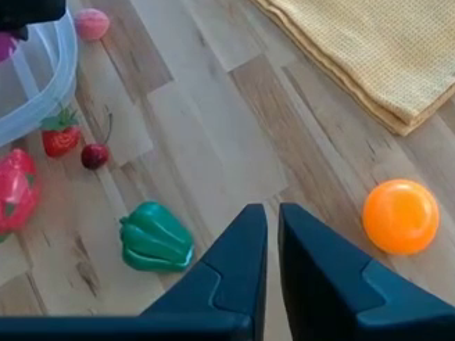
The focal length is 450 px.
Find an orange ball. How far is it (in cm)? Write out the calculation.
Pixel: (401, 214)
Edges: (361, 216), (440, 216)
Size in pixels = 440 - 361 = 79 px
Physical size ≈ 5.6 cm
Distance from the camera = focal length · physical size / size in pixels = 450 · 5.6 / 79 = 31.9 cm
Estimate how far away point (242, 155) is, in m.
0.39
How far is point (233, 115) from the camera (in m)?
0.41
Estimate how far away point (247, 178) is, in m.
0.38
